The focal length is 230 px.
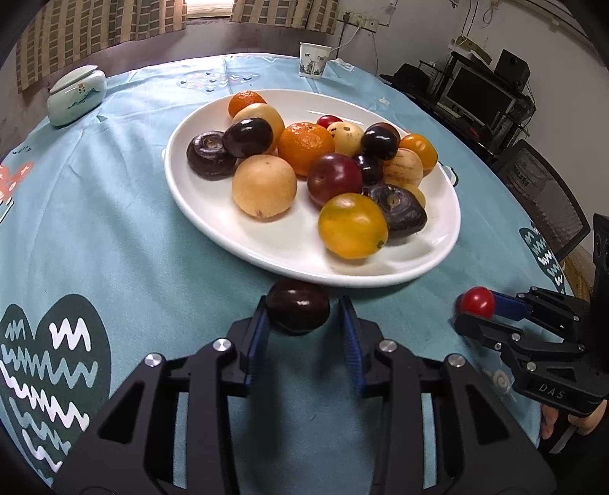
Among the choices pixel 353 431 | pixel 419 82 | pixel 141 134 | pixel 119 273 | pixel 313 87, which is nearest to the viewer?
pixel 353 431

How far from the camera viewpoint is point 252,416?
8.7 cm

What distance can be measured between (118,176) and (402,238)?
0.823ft

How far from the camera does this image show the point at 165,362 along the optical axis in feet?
0.211

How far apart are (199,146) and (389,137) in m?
0.150

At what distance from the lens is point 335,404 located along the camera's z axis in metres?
0.098

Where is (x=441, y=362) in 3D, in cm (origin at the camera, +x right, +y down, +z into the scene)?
(5.2, 4.6, 6.8)

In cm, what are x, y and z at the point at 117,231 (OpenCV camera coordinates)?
(-13.4, -0.7, 12.8)

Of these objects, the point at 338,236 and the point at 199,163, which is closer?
the point at 338,236

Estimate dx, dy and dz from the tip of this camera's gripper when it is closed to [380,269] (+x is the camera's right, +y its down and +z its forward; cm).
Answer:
(4.7, -1.8, 0.9)

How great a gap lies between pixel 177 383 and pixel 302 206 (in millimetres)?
138

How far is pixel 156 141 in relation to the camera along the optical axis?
19.4cm

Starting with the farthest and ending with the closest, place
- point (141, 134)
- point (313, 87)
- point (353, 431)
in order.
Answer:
1. point (313, 87)
2. point (141, 134)
3. point (353, 431)

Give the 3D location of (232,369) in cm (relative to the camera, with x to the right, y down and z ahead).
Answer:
(-2.5, 4.4, 6.9)

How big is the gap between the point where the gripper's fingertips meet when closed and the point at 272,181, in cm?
7.5

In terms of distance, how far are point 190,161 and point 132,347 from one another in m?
0.131

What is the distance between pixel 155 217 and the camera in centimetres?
14.2

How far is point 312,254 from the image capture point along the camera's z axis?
0.144 metres

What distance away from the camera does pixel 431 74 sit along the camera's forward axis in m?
1.004

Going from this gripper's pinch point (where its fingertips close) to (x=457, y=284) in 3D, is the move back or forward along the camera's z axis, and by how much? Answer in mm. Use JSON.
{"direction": "forward", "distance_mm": 33}

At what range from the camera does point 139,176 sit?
0.529 ft

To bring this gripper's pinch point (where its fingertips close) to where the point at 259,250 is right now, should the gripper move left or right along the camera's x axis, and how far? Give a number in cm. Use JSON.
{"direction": "left", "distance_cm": 2.5}

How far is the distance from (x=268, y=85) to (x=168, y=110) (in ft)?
0.626

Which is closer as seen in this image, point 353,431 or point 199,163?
point 353,431

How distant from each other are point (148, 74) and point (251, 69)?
0.815ft

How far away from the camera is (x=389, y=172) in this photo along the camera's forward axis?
18.6 cm

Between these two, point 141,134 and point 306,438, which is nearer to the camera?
point 306,438
